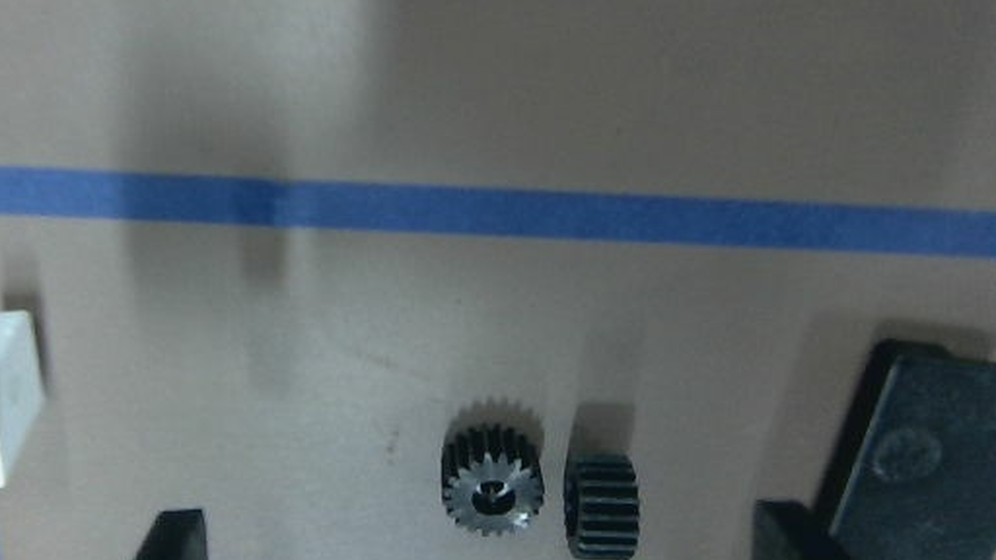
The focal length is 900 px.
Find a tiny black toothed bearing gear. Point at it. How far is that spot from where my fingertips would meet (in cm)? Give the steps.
Where the fingertips would meet: pixel (474, 525), depth ≈ 16.0 cm
Tiny black toothed bearing gear: pixel (600, 481), depth ≈ 18.7 cm
Forward = object depth - fingertip depth = 18.7 - 16.0 = 2.7 cm
Right of the fingertips ≈ 2.8 cm
Down from the fingertips ≈ 0.0 cm
Straight-line distance = √(forward² + right² + down²) = √(2.7² + 2.8² + 0.0²) = 3.9 cm
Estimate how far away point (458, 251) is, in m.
0.18
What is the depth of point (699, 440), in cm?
19.4
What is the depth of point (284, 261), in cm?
17.8
